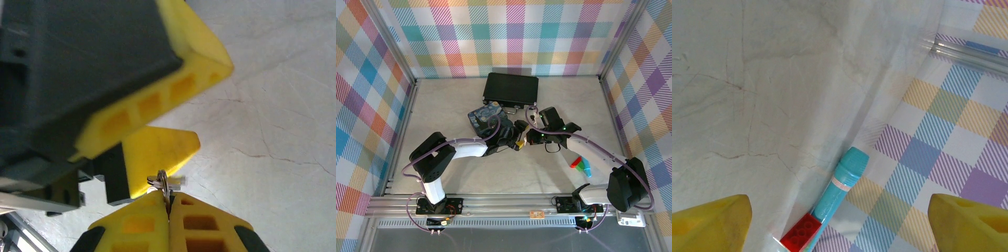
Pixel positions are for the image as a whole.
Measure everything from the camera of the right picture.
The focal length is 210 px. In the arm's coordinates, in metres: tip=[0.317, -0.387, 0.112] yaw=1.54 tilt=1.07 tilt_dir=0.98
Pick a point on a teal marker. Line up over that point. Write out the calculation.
Teal marker: pixel (841, 183)
Going straight down, the gripper lands at: (713, 122)
Offset right in the image ≈ 0.089 m
Offset up in the image ≈ -0.242 m
Image right, in the arm's axes = (cos(yaw), sin(yaw)) = (cos(1.54), sin(1.54)) = (0.031, 1.000)
Image up, in the arm's axes = (-sin(yaw), cos(yaw)) = (-1.000, 0.031)
Move = offset right * image right + offset up * image up = 0.089 * (0.031, 1.000) + (-0.242) * (-1.000, 0.031) = (0.245, 0.081) m
New position = tip + move = (0.317, -0.387) + (0.245, 0.081) = (0.562, -0.306) m
Length of the move = sqrt(0.245^2 + 0.081^2) = 0.258 m
Lined up already (within 0.02 m)? 0.258 >= 0.02, so no
